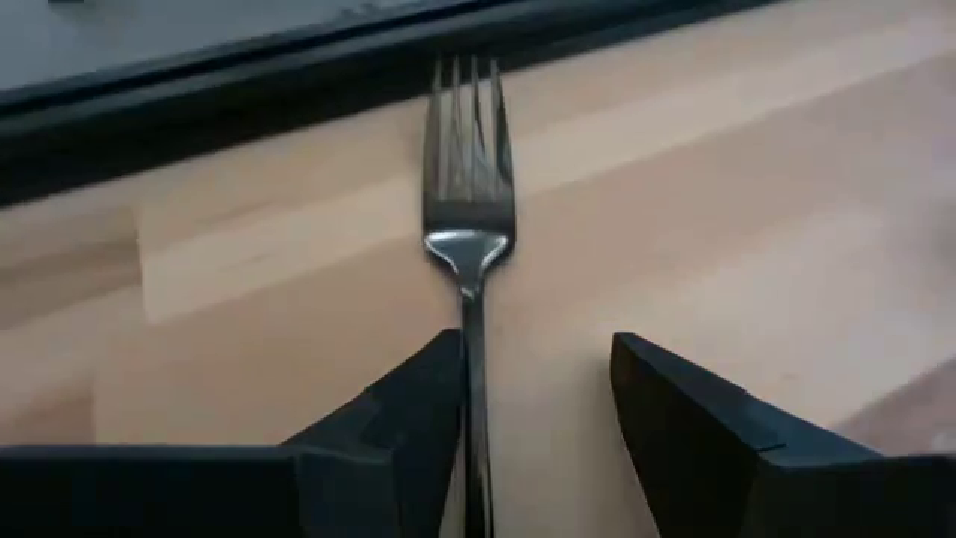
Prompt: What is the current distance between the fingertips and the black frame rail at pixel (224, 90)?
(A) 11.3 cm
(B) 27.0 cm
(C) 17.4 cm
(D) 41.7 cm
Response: (A) 11.3 cm

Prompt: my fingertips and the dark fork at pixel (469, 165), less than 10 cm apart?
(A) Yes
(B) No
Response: (A) Yes

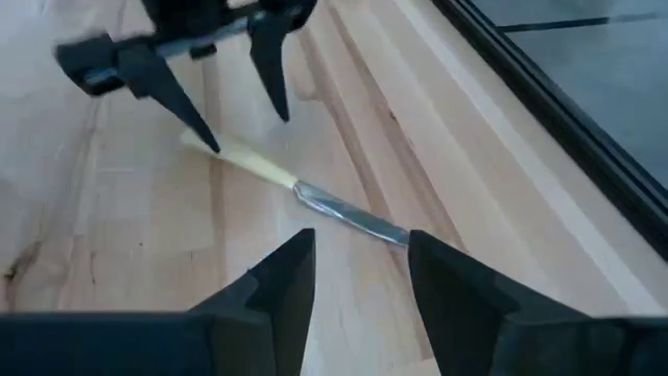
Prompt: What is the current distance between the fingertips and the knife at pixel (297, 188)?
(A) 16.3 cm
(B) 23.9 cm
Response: (A) 16.3 cm

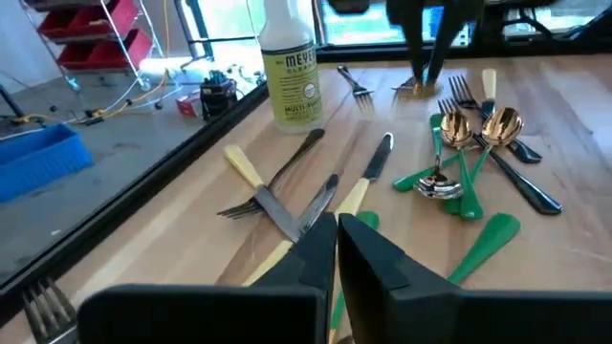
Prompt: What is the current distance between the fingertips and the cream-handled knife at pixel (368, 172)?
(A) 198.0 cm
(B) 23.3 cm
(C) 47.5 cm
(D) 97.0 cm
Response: (B) 23.3 cm

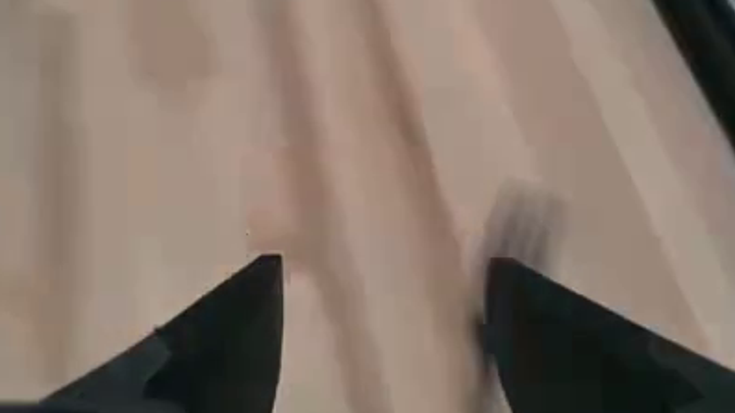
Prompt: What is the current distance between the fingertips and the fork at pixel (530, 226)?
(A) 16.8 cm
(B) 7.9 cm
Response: (A) 16.8 cm

